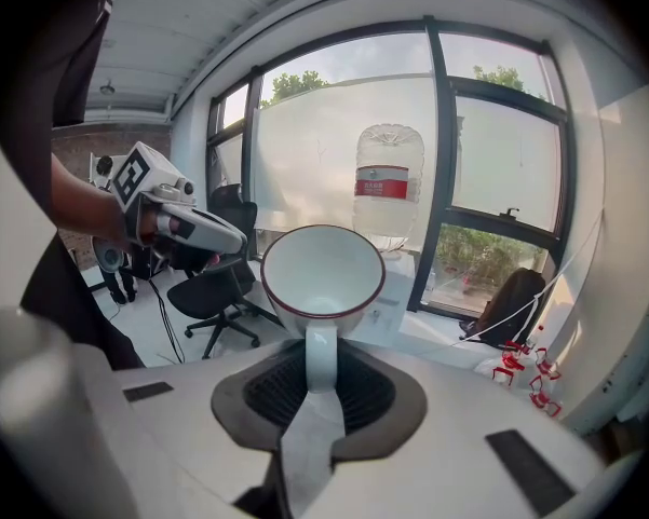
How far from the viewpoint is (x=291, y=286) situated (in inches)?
4.10

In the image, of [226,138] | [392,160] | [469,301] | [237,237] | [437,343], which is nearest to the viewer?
[237,237]

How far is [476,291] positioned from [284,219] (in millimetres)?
1712

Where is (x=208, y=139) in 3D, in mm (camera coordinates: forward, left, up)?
(1734, 1670, 1723)

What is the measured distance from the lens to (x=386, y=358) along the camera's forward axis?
0.07 m

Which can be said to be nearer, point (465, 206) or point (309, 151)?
point (465, 206)

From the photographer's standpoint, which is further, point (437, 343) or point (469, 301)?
point (469, 301)

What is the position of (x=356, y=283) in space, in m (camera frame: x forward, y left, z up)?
(0.106, -0.022, -0.016)

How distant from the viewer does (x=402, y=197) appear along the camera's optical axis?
47.4cm

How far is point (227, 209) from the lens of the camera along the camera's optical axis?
112.8cm

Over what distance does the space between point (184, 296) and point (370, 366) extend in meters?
1.29

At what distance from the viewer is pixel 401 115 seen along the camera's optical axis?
31.30 inches

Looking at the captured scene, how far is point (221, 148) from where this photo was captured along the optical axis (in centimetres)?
175.6

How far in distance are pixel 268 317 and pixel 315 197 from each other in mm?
1161

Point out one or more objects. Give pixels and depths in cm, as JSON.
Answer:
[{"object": "cup", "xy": [323, 272], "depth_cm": 11.3}]

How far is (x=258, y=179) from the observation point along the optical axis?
1543mm

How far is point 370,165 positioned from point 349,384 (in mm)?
573

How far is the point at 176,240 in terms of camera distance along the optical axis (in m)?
0.15
